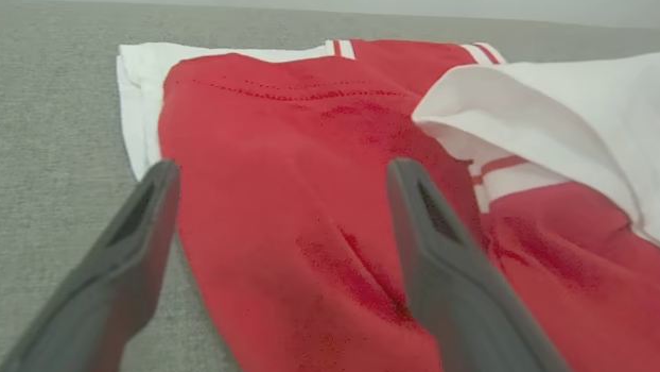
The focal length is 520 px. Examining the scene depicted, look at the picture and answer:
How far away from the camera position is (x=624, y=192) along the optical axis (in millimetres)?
173

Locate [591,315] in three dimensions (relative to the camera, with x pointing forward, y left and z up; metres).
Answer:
(0.155, -0.075, -0.037)

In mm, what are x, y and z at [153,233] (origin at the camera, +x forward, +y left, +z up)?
(84, 30, -8)

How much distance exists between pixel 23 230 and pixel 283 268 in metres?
0.094

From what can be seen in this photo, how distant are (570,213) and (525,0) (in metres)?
0.526

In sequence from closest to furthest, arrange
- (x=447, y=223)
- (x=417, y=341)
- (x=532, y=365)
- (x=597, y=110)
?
(x=532, y=365), (x=447, y=223), (x=417, y=341), (x=597, y=110)

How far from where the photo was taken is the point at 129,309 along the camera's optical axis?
7.9cm

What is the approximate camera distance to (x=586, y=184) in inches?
6.73

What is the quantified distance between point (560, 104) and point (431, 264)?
4.26 inches

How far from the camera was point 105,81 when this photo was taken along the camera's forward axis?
0.240m

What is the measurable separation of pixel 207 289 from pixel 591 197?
125mm

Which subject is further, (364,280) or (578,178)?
(578,178)

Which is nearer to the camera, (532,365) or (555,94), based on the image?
(532,365)

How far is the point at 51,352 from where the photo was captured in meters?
0.063

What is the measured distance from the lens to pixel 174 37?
0.292 metres

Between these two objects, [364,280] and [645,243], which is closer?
[364,280]

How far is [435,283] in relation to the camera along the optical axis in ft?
0.272

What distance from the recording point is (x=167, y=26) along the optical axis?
31.0 centimetres

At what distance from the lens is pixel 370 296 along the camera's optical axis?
0.481 ft

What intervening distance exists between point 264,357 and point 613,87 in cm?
13.9

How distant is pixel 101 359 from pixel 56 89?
198mm

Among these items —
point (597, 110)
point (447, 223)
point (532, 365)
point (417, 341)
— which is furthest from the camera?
point (597, 110)

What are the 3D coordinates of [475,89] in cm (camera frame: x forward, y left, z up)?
(17.8, -4.9, 3.3)
